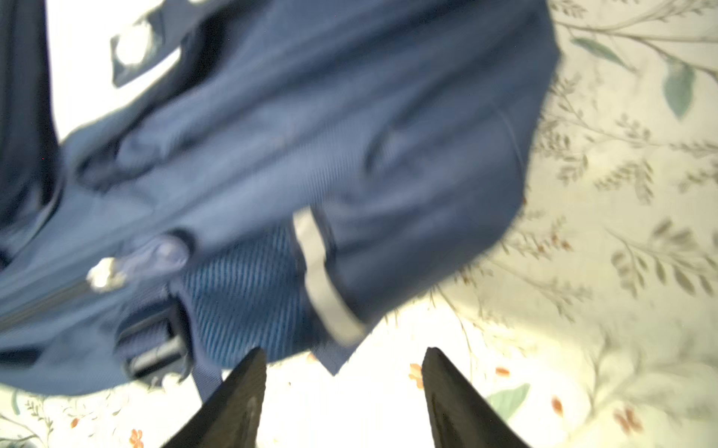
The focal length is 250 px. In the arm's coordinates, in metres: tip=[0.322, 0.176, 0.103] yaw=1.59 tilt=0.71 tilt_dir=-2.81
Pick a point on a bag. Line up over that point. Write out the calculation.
Bag: at (310, 171)
Spot straight below the gripper: (376, 318)
Offset right in the picture ≈ -0.010 m
Offset up in the picture ≈ 0.067 m
Picture right, in the arm's axes = (cos(yaw), sin(yaw)) = (cos(1.59), sin(1.59)) = (-0.019, 1.000)
Picture up, in the arm's axes = (-sin(yaw), cos(yaw)) = (-1.000, -0.019)
Move = offset right × picture right + offset up × picture up = -0.010 × (-0.019, 1.000) + 0.067 × (-1.000, -0.019) = (-0.067, -0.011) m
Target = tip + move = (0.322, 0.176) + (-0.067, -0.011) = (0.255, 0.165) m
Distance to move = √((-0.067)² + (-0.011)²) = 0.068 m
Lined up before the move (within 0.02 m)? 0.068 ≥ 0.02, so no
